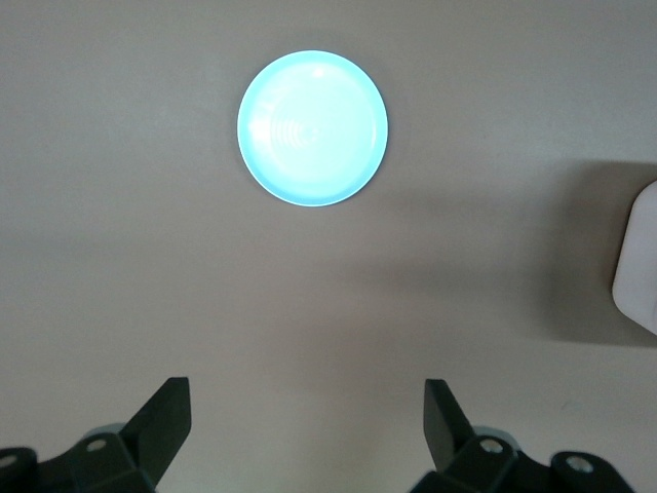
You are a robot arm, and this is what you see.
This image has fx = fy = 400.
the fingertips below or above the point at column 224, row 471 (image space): above
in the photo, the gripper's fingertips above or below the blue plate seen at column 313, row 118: below
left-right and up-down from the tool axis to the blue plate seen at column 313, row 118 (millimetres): 13 to the left, 197 up
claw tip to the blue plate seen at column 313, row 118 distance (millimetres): 403
